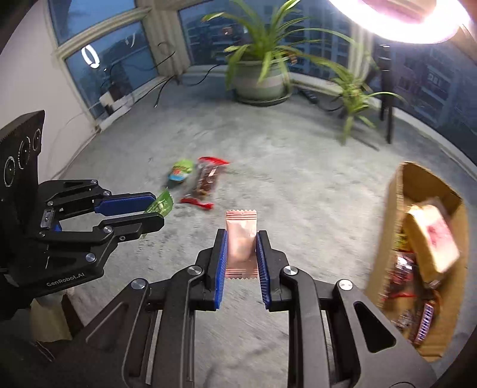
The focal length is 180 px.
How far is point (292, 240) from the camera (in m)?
0.220
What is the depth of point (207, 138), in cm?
36.0
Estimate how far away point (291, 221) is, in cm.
23.5
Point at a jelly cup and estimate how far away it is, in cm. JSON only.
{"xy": [180, 170], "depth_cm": 29.3}
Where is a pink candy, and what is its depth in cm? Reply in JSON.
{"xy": [241, 239], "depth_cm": 12.6}
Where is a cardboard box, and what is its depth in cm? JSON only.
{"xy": [390, 215], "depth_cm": 17.5}
